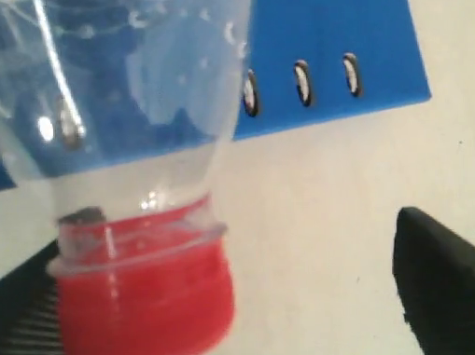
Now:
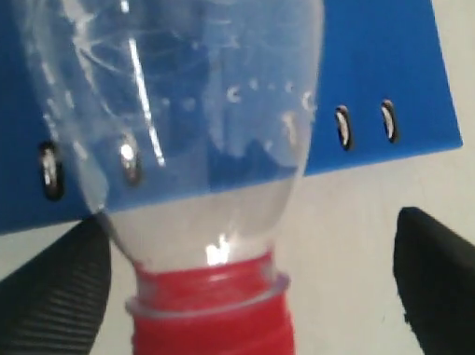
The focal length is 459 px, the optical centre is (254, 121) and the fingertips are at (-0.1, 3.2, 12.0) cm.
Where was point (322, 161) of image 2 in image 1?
[280, 119]
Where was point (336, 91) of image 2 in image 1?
[292, 46]
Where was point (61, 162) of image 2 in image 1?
out of view
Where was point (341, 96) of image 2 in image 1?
[298, 51]
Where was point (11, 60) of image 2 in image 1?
out of view
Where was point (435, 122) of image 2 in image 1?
[401, 74]
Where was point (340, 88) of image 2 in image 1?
[296, 42]
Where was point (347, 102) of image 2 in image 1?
[306, 57]
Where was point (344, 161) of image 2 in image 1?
[305, 118]
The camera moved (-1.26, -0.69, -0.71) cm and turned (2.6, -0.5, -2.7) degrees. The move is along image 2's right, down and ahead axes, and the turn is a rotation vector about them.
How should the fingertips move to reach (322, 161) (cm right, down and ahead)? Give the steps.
Match in image 1: (280, 119)
Lens distortion: small
With the camera's turn undone = (280, 119) rotated by (-2.6, 0.5, 2.7) degrees = (284, 141)
Parallax in x = 284 - 322 = -38 px
Pixels from centre = 284 - 254 = 30 px
Depth = (focal length * move right - pixels from centre * move ahead) / parallax = (459 * (-1.26) - 30 * (-0.71)) / (-38) = (-578.34 - (-21.3)) / (-38) = -557.04 / (-38) = 14.7 cm
Right of the camera = (x - centre x) * depth / focal length = (322 - 254) * 14.7 / 459 = 2.2 cm
Down from the camera = (y - centre y) * depth / focal length = (161 - 121) * 14.7 / 459 = 1.3 cm
Offset = (right, down, depth) - fingertips = (2.2, 1.3, 14.7) - (-0.1, 3.2, 12.0) = (2.3, -1.9, 2.7) cm
If I closed now, would that point be between the fingertips? no
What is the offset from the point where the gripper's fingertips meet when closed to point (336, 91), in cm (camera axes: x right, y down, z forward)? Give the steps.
Match in image 1: (292, 46)
Lens distortion: small
With the camera's turn undone = (292, 46) rotated by (-2.6, 0.5, 2.7) degrees = (299, 69)
Parallax in x = 299 - 336 = -37 px
Pixels from centre = 299 - 254 = 45 px
Depth = (focal length * move right - pixels from centre * move ahead) / parallax = (459 * (-1.26) - 45 * (-0.71)) / (-37) = (-578.34 - (-31.95)) / (-37) = -546.39 / (-37) = 14.8 cm
Right of the camera = (x - centre x) * depth / focal length = (336 - 254) * 14.8 / 459 = 2.6 cm
Down from the camera = (y - centre y) * depth / focal length = (91 - 121) * 14.8 / 459 = -1.0 cm
Offset = (right, down, depth) - fingertips = (2.6, -1.0, 14.8) - (-0.1, 3.2, 12.0) = (2.7, -4.2, 2.8) cm
If I closed now, would that point be between the fingertips? no
